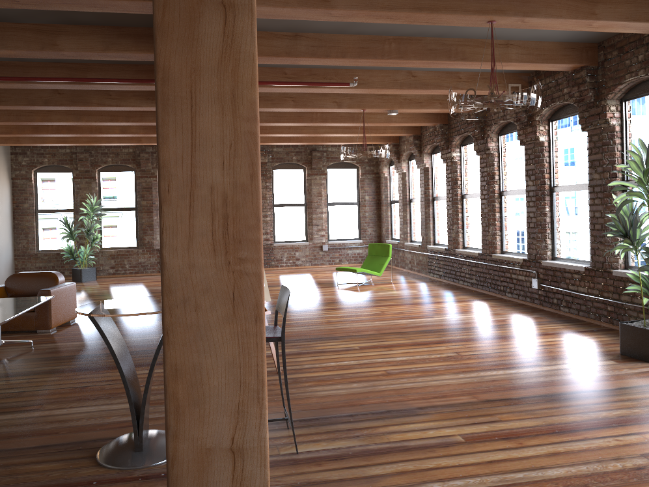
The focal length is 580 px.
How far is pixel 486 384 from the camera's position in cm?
483

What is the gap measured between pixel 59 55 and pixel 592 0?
203 inches

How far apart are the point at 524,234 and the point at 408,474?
6.48 metres

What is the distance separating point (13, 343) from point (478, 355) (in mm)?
5084

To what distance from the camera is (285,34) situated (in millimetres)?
6033

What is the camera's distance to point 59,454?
365 cm

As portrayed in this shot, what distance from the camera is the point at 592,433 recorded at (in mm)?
3730

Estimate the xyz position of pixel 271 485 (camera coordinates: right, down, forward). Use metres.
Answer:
(-0.28, 1.30, 3.16)

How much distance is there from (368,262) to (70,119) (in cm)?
627

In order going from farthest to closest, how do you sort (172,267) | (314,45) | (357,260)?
(357,260) > (314,45) > (172,267)

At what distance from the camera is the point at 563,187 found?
7917 millimetres

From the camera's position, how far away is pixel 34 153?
1408 cm

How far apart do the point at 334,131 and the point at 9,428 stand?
9.14m

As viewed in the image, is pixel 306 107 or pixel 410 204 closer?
pixel 306 107

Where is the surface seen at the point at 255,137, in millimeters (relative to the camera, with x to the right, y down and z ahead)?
(-201, -309, 1671)

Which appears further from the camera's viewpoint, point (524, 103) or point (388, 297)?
point (388, 297)

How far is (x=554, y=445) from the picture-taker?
3577 millimetres

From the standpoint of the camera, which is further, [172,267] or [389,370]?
[389,370]

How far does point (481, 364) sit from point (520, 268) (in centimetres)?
376

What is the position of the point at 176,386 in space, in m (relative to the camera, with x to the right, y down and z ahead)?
(-0.42, 0.41, 1.66)

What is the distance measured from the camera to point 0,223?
1323cm

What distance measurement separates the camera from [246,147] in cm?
167

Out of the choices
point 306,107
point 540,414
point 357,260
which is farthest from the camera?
point 357,260
